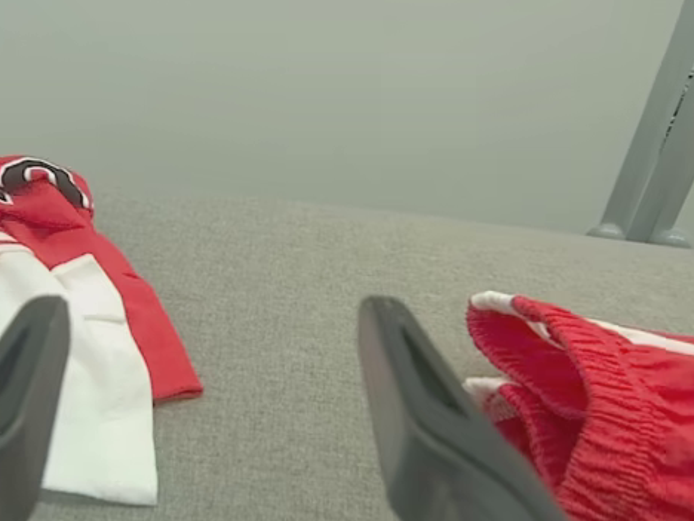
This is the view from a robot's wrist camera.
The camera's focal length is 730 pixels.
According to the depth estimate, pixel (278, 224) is 43 centimetres from the camera.
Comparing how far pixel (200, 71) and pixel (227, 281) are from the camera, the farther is pixel (200, 71).
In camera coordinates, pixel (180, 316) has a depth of 32 centimetres.
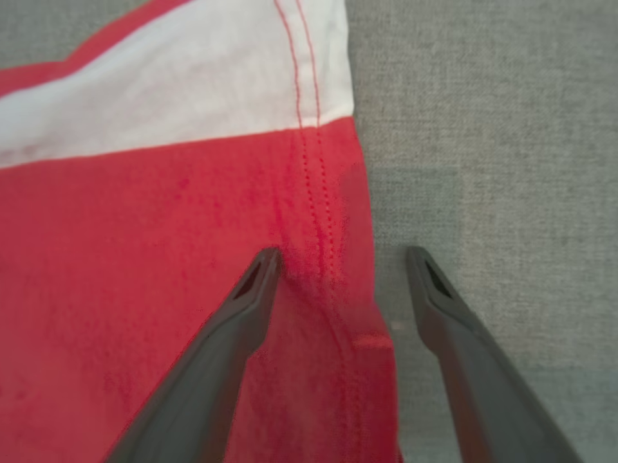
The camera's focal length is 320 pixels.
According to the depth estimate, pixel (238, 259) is 11 centimetres from the camera.
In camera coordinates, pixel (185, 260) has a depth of 11 centimetres.
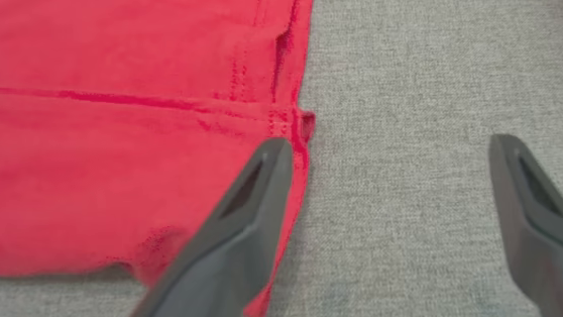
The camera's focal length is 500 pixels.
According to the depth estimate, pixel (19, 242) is 18 centimetres from the camera.
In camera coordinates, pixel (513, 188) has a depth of 9 centimetres.
